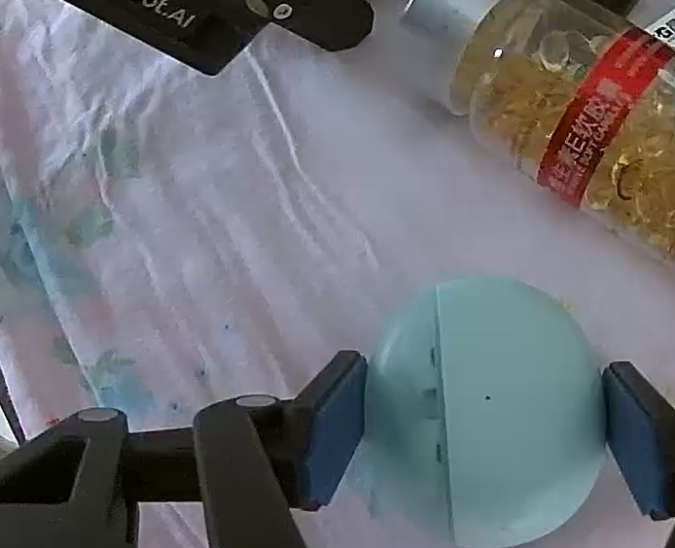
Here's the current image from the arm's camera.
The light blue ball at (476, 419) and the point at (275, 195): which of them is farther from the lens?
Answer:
The point at (275, 195), it's more distant.
